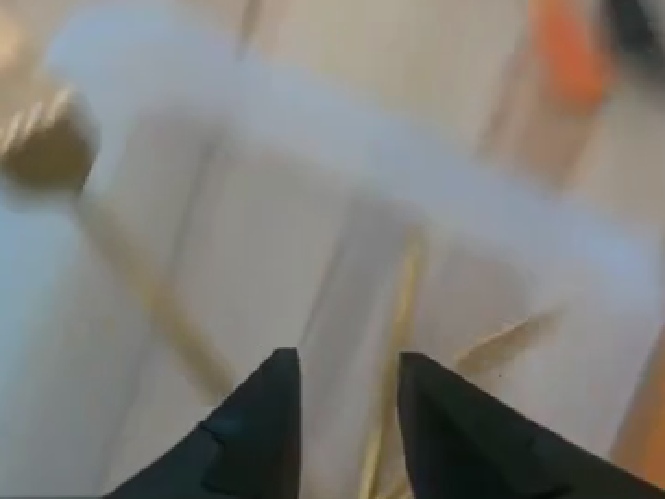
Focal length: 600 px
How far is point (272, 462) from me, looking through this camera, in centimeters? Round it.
7
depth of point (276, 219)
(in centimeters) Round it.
23
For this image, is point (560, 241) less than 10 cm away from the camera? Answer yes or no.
No
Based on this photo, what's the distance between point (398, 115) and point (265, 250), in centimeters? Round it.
7
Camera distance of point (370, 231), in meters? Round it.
0.23
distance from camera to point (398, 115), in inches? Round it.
9
